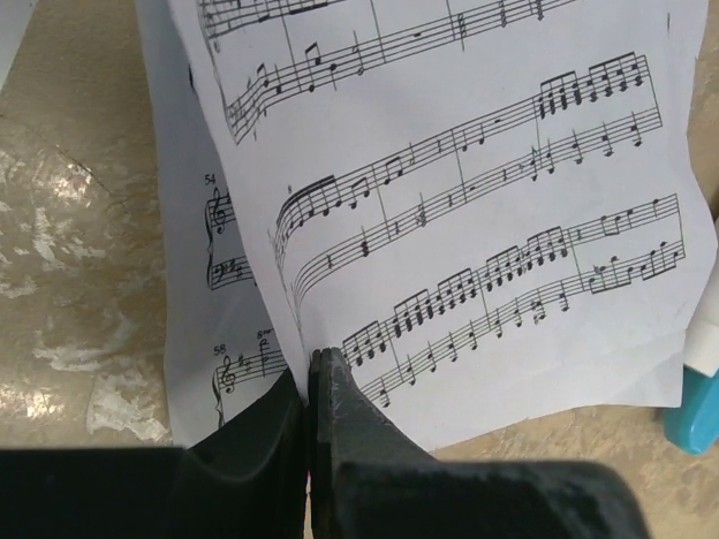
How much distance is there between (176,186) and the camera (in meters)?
0.135

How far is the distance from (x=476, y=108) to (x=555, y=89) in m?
0.032

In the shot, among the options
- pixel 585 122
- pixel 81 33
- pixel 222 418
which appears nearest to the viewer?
pixel 81 33

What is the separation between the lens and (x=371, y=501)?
0.105 feet

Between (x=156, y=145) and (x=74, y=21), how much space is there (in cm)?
3.4

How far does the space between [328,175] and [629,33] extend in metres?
0.124

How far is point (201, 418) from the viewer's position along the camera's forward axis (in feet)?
0.503

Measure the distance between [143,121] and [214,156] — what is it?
2.0 centimetres

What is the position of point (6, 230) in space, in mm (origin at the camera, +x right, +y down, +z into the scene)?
(-91, -10, 124)

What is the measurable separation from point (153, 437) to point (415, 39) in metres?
0.146

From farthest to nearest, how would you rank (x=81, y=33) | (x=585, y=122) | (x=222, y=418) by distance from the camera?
(x=585, y=122) → (x=222, y=418) → (x=81, y=33)

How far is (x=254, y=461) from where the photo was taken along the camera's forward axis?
7.1cm

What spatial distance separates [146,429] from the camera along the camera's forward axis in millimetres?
149

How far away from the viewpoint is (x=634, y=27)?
0.180 metres

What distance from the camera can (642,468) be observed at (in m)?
0.253

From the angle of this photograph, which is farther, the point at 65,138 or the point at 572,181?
the point at 572,181

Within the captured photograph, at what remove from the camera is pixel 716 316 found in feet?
0.685

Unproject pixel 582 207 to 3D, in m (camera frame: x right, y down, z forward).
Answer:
(0.083, -0.023, 0.187)

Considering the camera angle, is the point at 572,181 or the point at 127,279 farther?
the point at 572,181

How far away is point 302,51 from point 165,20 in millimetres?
36

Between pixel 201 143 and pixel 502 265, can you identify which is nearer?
pixel 201 143

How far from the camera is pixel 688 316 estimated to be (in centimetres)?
21.3

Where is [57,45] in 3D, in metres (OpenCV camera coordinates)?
(-0.075, -0.055, 0.120)
